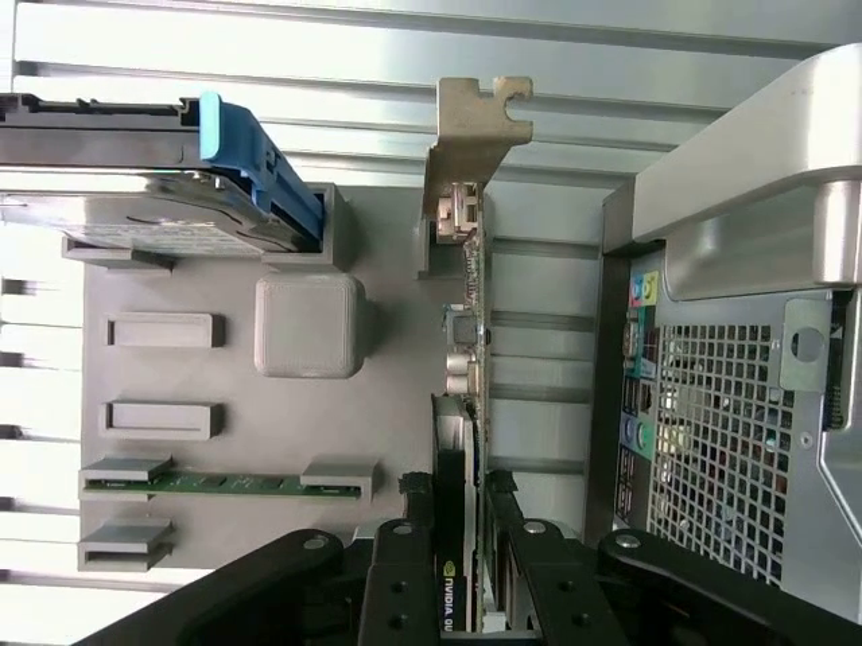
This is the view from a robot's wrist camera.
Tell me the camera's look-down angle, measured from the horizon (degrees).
88
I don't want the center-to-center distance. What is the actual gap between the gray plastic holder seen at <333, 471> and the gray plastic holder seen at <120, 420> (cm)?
5
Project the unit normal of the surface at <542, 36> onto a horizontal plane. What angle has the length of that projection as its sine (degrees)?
0
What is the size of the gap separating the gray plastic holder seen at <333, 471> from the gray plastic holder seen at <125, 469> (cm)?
7
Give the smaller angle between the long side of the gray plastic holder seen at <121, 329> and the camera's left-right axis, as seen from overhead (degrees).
0
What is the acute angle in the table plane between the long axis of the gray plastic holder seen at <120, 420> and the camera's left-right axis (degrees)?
0
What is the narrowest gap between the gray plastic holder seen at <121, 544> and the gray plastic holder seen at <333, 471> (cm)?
8
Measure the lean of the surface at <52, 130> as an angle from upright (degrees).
88
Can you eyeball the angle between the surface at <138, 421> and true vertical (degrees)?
88
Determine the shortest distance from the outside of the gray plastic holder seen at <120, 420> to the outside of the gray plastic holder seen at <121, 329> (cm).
3
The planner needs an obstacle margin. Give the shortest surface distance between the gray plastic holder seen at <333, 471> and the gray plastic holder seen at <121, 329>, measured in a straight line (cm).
8
